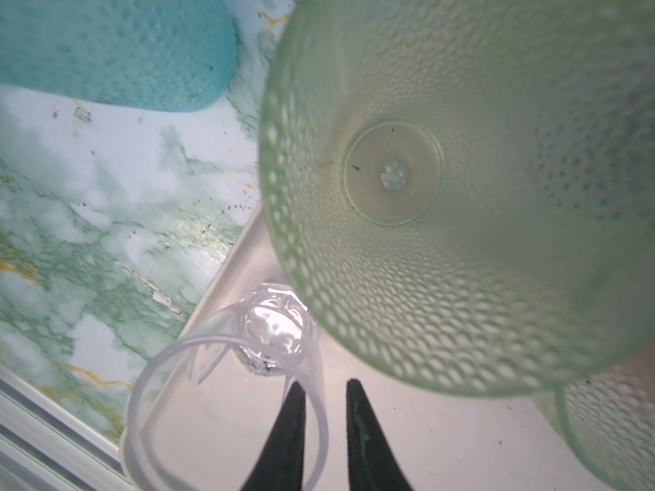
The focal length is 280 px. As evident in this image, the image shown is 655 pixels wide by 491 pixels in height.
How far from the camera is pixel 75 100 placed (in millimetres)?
140

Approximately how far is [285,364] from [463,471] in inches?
4.92

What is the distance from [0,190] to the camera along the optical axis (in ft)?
0.498

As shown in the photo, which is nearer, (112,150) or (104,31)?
(104,31)

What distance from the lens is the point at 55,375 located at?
17.5 cm

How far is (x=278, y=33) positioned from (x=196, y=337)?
0.154 metres

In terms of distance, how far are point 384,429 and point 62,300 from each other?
207mm

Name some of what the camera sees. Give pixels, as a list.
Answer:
- clear faceted glass (270, 327)

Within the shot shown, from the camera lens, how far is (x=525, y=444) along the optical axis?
6.53 inches

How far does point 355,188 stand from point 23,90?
0.180 meters

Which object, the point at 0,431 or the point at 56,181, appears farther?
the point at 0,431

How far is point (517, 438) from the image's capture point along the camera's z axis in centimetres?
16.5

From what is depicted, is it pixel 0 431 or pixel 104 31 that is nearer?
pixel 104 31

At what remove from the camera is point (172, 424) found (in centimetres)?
17.4

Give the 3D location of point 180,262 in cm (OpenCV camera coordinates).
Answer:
(-8.3, 0.9, 15.6)

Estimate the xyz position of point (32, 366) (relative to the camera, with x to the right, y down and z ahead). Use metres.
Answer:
(-0.186, 0.072, 0.174)

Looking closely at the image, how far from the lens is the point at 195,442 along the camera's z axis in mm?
176

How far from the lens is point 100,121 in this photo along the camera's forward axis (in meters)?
0.142
